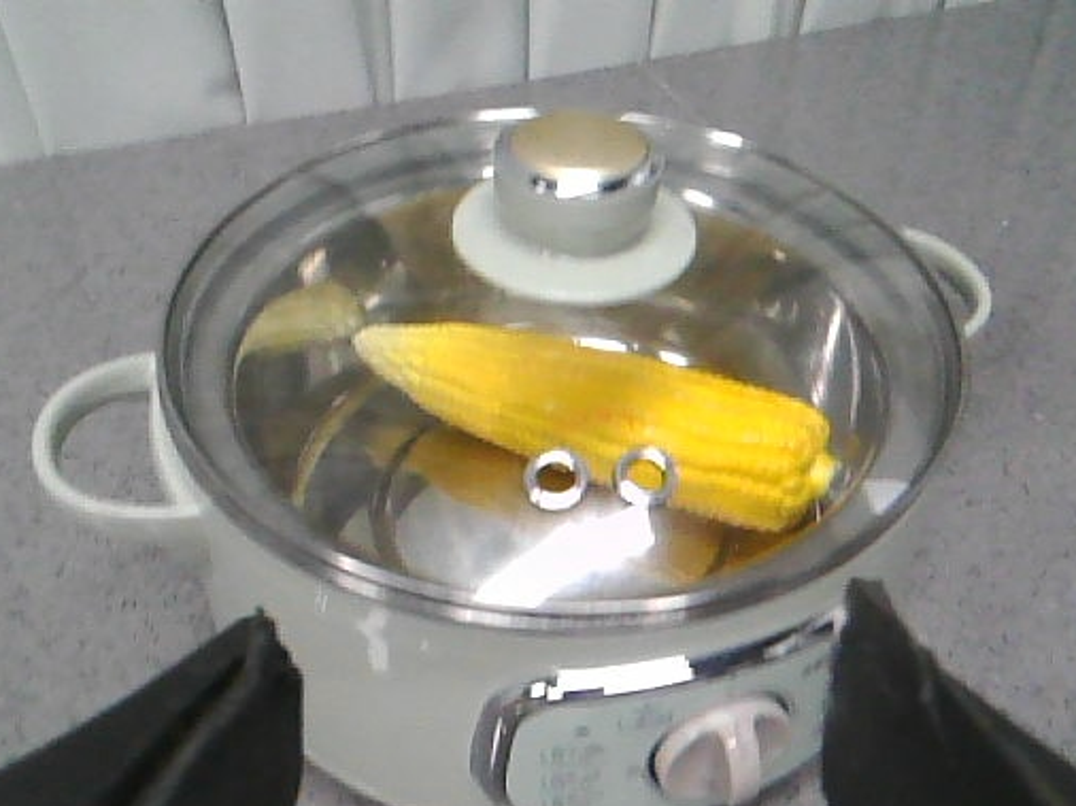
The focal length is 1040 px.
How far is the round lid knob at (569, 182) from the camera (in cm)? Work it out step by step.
Real size ≈ 4.4 cm
Edges: (494, 182), (658, 182)
Apparent size = 658 − 494 = 164 px
Distance = focal length × real size / apparent size = 1040 × 4.4 / 164 = 27.9 cm
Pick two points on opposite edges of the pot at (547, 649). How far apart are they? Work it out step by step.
Real size ≈ 20.9 cm
Edges: (343, 781), (628, 116)
Apparent size = √((628 − 343)² + (781 − 116)²) = 723 px
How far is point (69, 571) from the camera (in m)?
0.41
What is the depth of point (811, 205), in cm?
36.5
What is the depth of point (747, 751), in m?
0.27
